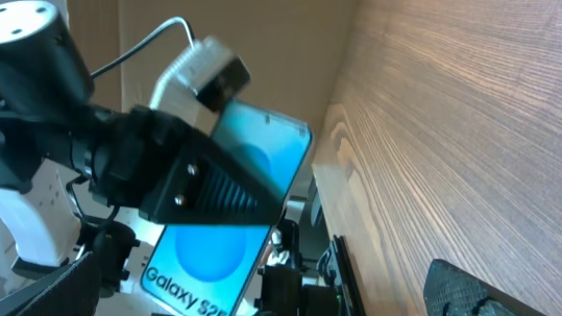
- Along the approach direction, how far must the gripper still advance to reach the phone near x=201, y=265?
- 95 millimetres or so.
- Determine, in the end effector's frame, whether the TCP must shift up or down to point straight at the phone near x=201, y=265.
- You'd move down.
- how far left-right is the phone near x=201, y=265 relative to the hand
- My estimate is 40 millimetres left.
